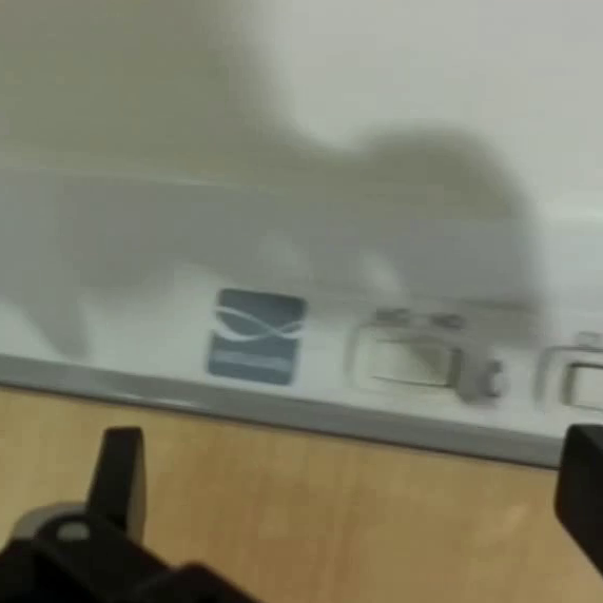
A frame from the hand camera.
Do you know how wide the blue-grey label is?
2.2 centimetres.
